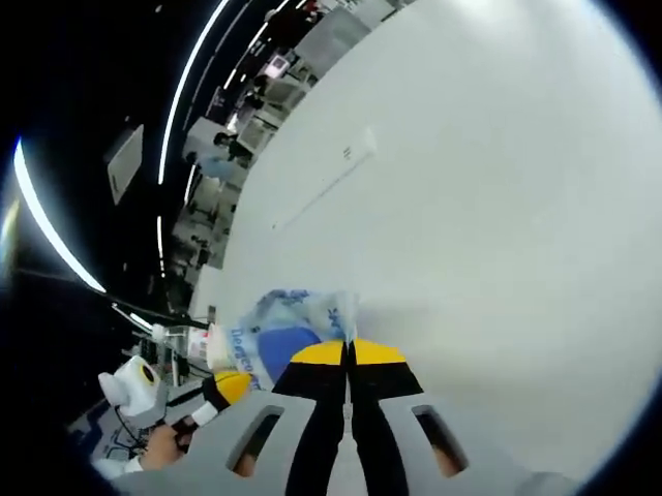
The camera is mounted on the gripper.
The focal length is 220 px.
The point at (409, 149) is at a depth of 187 mm.
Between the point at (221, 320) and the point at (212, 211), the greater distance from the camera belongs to the point at (212, 211).
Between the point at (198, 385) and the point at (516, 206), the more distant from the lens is the point at (198, 385).
